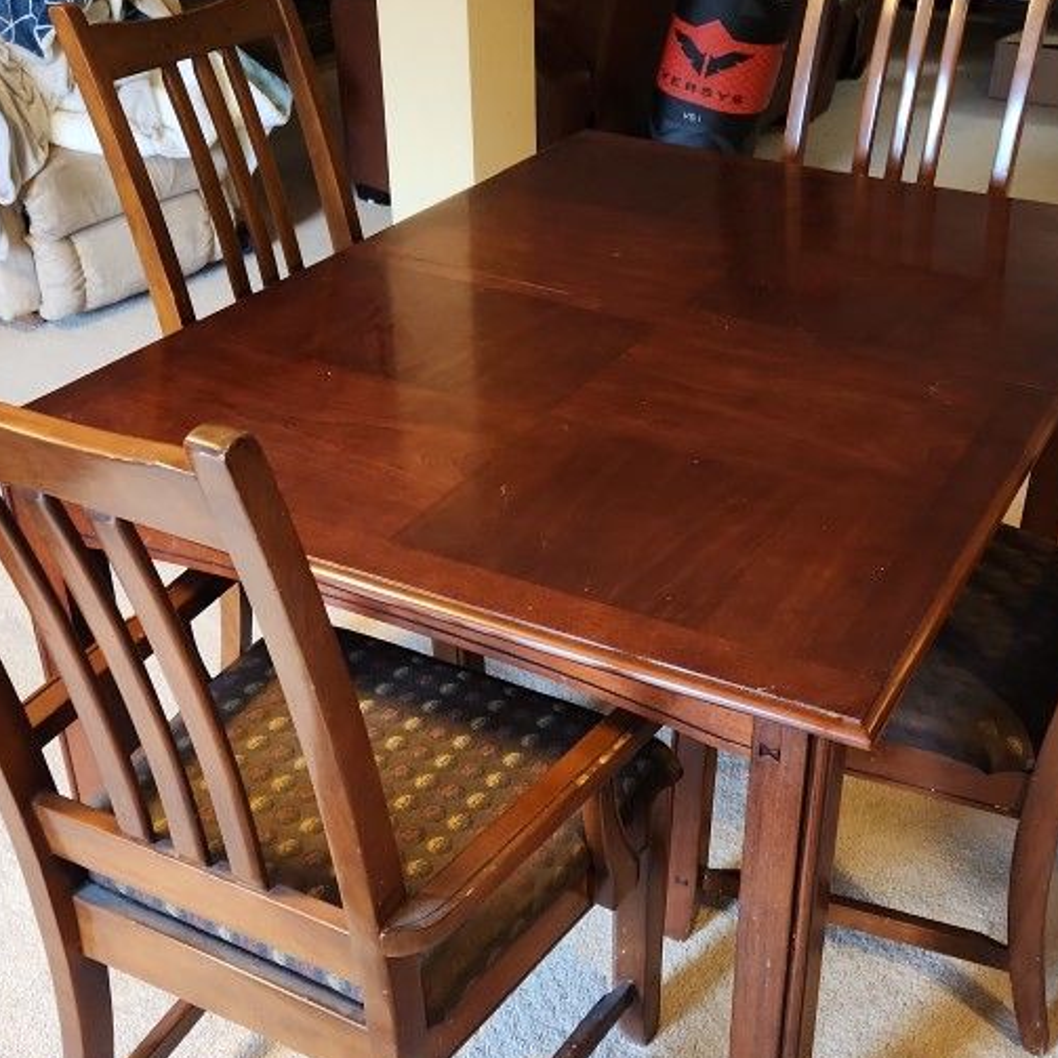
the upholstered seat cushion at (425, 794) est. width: 1.5 ft.
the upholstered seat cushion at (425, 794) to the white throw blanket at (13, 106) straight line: 6.6 ft.
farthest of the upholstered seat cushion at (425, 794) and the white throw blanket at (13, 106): The white throw blanket.
